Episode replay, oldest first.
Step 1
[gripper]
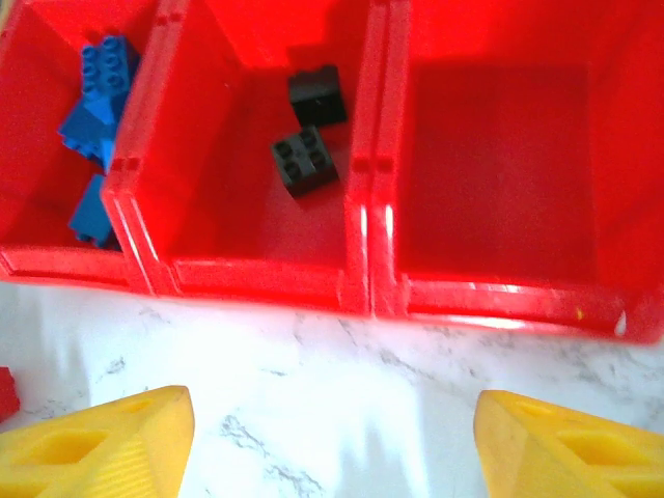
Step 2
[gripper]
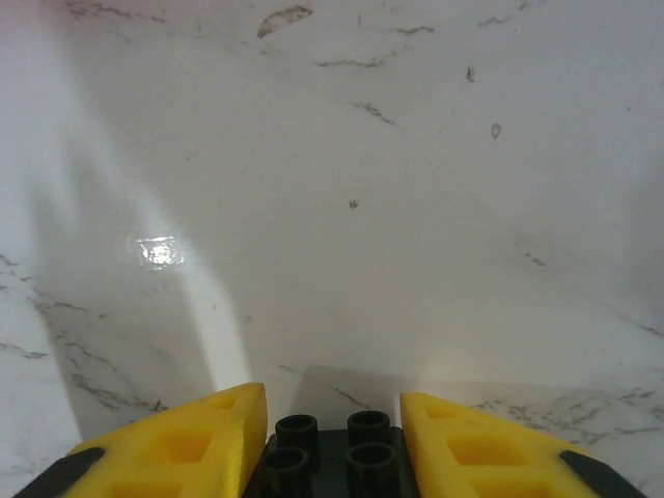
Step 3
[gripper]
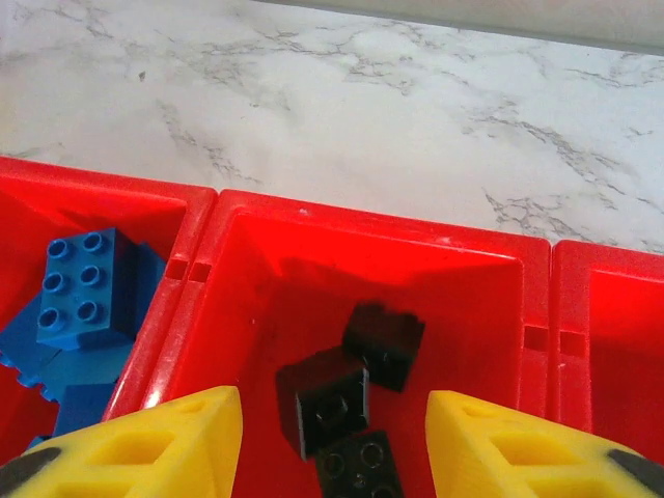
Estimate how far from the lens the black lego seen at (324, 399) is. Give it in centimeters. 15.4
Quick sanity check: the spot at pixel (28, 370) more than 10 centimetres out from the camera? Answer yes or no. Yes
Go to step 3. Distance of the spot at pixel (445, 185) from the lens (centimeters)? 23.5
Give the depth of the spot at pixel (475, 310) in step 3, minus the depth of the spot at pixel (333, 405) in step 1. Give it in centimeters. -5.3
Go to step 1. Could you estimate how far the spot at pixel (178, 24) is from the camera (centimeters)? 21.8
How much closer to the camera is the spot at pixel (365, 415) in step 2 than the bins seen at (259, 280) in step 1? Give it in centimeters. 11.6
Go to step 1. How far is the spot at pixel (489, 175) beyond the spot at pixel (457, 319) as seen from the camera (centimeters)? 4.7
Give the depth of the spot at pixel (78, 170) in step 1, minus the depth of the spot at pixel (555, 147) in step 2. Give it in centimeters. 20.6
